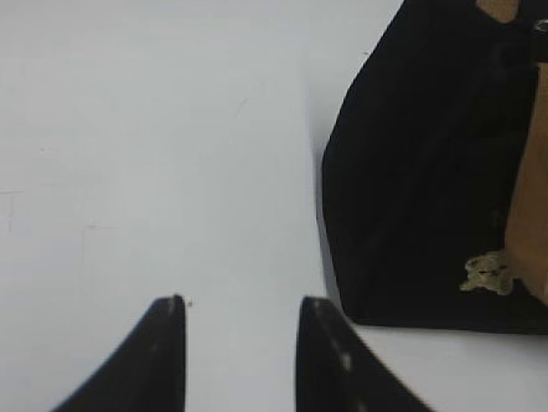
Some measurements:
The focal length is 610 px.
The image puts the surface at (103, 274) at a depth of 17.7 inches.
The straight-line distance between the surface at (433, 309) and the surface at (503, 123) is 6.0 inches.
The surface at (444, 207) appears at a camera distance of 14.5 inches.
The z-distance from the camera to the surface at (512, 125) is 13.1 inches.
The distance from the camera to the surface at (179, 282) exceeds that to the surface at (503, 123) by 4.7 inches.
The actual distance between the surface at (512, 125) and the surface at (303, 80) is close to 12.7 inches.
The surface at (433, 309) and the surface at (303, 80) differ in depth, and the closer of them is the surface at (433, 309).
